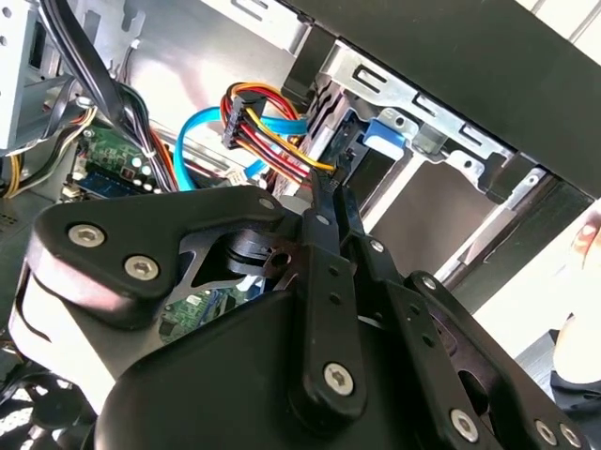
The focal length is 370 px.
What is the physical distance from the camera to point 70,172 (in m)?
0.31

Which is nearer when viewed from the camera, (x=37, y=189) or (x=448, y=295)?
(x=448, y=295)

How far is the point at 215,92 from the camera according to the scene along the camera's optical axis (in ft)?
0.97

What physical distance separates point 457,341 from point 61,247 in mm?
98

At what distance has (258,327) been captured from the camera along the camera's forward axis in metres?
0.08

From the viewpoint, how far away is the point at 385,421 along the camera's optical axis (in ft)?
0.23

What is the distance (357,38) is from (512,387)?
11.0 centimetres

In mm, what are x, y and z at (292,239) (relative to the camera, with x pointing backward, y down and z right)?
(-113, 5, -2)

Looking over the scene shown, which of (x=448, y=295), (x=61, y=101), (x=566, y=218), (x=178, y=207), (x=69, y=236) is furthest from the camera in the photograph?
(x=61, y=101)

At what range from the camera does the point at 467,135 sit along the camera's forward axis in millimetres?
140

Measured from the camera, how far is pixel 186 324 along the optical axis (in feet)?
1.32

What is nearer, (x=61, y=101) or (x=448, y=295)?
(x=448, y=295)

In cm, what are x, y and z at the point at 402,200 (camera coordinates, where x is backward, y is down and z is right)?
(-28.9, -1.8, 8.0)

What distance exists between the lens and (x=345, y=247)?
0.414 ft

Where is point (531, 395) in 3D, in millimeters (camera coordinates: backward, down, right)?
(-88, 41, 55)

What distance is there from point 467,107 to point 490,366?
0.09 metres

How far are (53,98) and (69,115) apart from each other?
3.7 cm

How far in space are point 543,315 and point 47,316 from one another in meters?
0.47

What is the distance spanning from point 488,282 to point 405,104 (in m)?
0.09

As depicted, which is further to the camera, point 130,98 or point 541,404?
point 130,98

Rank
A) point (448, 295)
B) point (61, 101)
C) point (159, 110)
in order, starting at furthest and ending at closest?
point (159, 110)
point (61, 101)
point (448, 295)

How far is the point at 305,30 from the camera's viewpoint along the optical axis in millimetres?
123

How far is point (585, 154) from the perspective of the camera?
0.14 metres
